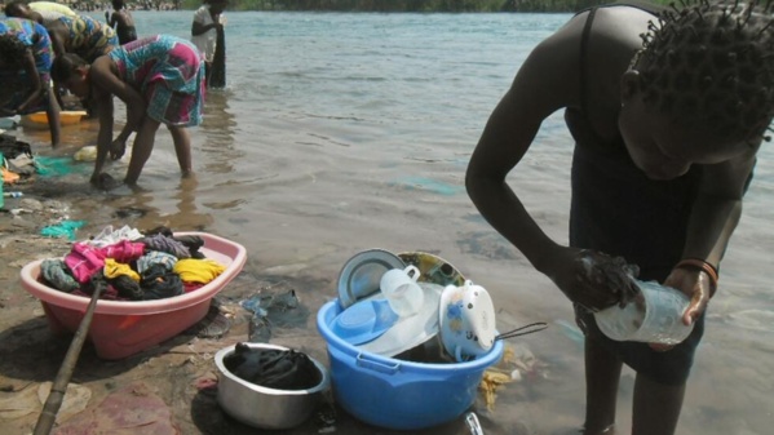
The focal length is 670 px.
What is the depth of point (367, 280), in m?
2.576
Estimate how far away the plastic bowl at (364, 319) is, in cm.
231.6
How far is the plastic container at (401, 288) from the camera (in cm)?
229.3
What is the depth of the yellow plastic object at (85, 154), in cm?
587.3
